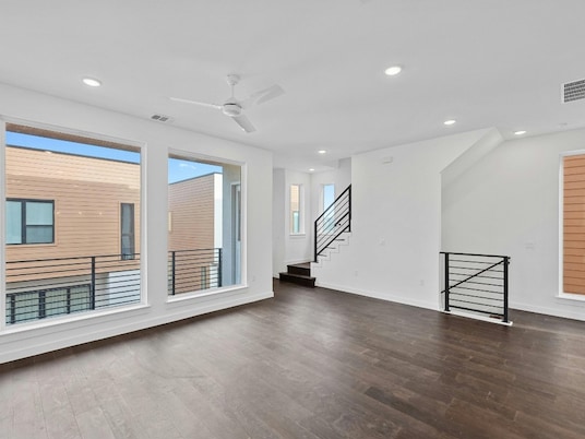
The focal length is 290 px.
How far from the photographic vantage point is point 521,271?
519 cm

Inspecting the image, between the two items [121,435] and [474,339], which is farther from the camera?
[474,339]

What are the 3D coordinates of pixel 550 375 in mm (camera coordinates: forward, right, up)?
(2910, 2662, -1605)

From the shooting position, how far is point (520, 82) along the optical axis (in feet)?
10.2

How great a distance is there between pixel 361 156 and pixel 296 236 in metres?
3.46

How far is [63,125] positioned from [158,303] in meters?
2.71

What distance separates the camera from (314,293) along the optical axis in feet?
21.4

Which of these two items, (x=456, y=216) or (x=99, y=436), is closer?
(x=99, y=436)

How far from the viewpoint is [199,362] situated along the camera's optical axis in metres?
3.23

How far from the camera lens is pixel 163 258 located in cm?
452

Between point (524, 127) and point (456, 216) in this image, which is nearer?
point (524, 127)

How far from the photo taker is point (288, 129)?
188 inches

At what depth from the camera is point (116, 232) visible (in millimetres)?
4344

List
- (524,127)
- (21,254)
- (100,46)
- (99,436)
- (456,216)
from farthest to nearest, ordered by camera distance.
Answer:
1. (456,216)
2. (524,127)
3. (21,254)
4. (100,46)
5. (99,436)

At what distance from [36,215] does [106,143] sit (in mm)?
1287

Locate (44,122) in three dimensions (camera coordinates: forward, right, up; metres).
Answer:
(3.55, -2.99, 1.16)

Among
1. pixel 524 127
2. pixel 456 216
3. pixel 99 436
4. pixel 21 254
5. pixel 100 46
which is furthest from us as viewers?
pixel 456 216

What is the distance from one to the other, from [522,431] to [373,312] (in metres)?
2.96

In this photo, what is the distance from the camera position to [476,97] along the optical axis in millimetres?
3504

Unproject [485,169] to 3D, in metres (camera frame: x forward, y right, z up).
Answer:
(5.58, 3.75, 0.96)

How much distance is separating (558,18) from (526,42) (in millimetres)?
274

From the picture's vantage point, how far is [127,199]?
437 centimetres

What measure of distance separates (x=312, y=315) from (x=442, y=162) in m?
3.57
